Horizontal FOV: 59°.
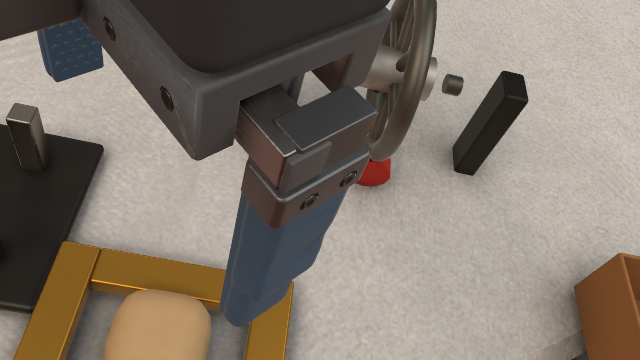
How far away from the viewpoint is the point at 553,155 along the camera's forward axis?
0.555 meters

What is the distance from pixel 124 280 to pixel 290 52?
1.015 ft

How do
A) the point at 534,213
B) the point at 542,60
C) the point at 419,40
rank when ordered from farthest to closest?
the point at 542,60, the point at 534,213, the point at 419,40

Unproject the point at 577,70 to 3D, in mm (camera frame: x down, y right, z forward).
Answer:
(-126, 297, 648)

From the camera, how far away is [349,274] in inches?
16.81

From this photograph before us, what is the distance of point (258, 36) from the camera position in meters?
0.089

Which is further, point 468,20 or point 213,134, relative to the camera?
point 468,20

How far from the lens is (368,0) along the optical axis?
103 millimetres

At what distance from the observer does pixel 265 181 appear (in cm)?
10.9

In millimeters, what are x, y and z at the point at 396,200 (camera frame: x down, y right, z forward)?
(17, 65, 479)

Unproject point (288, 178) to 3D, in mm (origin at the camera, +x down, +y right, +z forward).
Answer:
(0, -6, 103)

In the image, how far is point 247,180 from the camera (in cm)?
11.3

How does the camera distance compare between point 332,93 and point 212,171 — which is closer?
point 332,93

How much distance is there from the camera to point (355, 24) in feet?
0.360

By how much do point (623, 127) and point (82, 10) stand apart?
61.9cm

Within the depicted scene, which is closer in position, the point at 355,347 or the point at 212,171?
the point at 355,347

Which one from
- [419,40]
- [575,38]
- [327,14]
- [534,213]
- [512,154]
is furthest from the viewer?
[575,38]

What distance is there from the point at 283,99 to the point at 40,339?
0.302 meters

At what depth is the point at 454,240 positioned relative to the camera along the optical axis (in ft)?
1.534

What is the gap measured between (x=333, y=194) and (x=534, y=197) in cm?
44.0

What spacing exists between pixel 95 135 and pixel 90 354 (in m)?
0.178

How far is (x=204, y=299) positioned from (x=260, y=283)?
0.247 metres

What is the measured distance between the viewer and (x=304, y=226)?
0.423 feet
